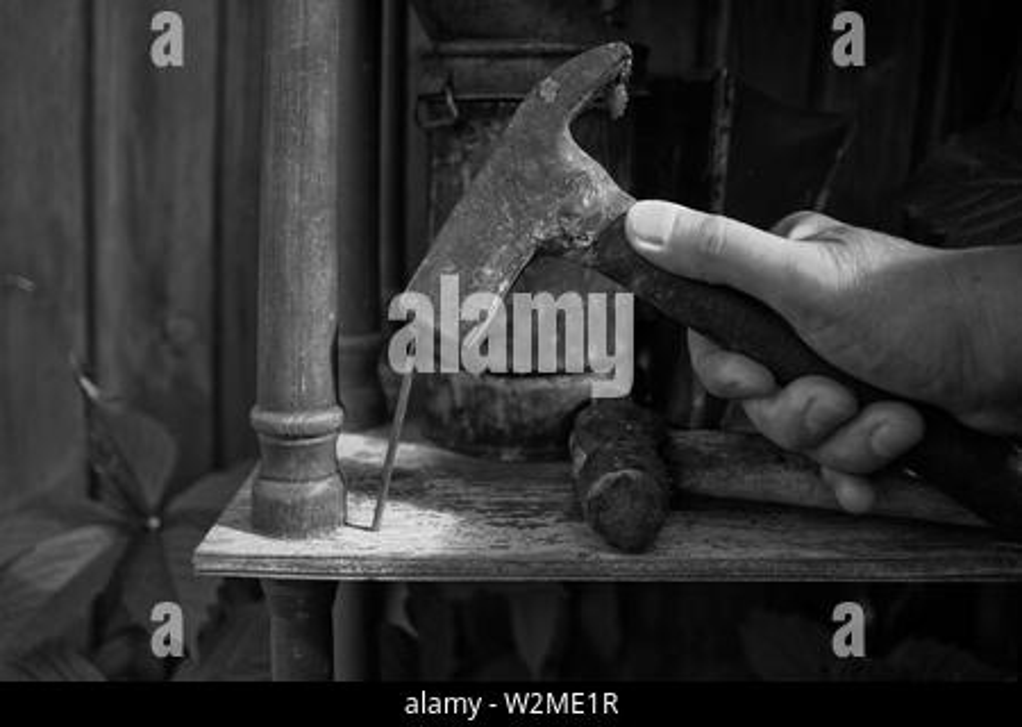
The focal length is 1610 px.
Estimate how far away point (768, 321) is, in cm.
58.6
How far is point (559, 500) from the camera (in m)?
0.63
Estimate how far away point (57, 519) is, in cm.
76.1
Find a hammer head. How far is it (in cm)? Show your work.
Pixel: (532, 189)
Endpoints: (439, 348), (627, 46)
Span in the image = √((627 − 439)² + (348 − 46)²) = 356 px
True span ≈ 12.6 cm
Depth = focal length × true span ÷ span in the image = 1610 × 12.6 ÷ 356 = 57.0 cm
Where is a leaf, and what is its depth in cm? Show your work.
Pixel: (128, 453)
Endpoints: (82, 375), (157, 512)
Span in the image = √((157 − 82)² + (512 − 375)²) = 156 px
True span ≈ 7.4 cm
Depth = focal length × true span ÷ span in the image = 1610 × 7.4 ÷ 156 = 76.4 cm
